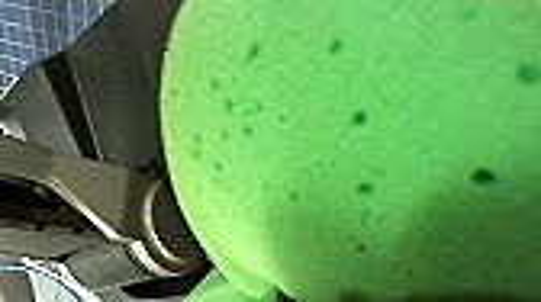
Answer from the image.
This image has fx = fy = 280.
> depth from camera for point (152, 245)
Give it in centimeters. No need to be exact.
about 28 centimeters
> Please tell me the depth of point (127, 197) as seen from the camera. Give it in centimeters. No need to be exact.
about 28 centimeters
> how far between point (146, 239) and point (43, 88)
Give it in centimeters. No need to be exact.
about 32 centimeters
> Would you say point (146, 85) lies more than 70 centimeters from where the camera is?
no
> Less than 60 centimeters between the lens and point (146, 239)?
yes
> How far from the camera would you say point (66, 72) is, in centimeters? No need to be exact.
about 44 centimeters
